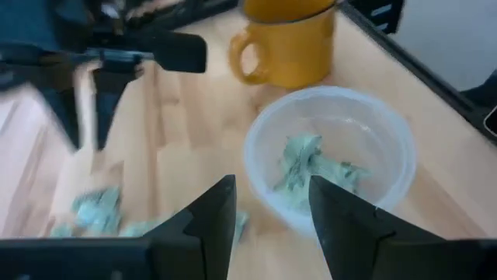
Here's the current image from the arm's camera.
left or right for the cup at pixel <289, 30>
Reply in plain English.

In the photo, the cup at pixel <289, 30> is found to the right of the gripper.

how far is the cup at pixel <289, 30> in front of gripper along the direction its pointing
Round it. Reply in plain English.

The cup at pixel <289, 30> lies ahead of the gripper tips, along the gripper axis, by 0.18 metres.

